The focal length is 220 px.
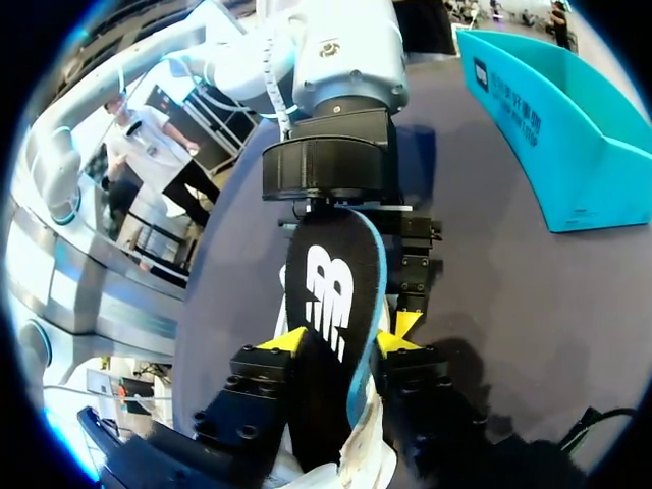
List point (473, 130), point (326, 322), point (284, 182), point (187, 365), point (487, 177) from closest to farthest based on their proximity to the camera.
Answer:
point (284, 182) → point (326, 322) → point (487, 177) → point (473, 130) → point (187, 365)

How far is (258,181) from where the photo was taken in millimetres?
427

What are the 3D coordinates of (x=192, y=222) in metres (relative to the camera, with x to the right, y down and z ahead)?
(-2.050, -0.385, 2.438)

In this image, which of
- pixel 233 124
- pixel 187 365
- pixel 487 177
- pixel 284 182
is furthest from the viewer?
pixel 233 124

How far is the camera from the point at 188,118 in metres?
1.748

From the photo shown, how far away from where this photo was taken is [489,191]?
203 millimetres

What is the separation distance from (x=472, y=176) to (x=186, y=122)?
2986 mm

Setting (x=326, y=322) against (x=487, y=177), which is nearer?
(x=326, y=322)

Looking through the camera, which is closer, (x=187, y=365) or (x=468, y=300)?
(x=468, y=300)

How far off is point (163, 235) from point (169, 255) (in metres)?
0.277

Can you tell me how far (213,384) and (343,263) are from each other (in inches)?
13.08

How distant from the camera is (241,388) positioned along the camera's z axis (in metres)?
0.065

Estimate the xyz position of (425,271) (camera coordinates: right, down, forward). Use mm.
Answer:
(62, 15, 149)

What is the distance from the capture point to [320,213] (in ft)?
0.432

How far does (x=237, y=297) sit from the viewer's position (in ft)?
0.997

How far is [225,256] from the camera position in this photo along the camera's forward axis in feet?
1.195

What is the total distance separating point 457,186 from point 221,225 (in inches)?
17.79

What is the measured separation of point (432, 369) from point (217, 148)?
310.6cm

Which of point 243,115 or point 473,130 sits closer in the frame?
point 473,130

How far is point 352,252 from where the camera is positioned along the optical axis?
0.107 m

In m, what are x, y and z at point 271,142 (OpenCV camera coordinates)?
(-0.184, -0.289, 0.500)

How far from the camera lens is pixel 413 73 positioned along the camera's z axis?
39.6 centimetres

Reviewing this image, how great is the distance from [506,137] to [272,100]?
12.29 inches
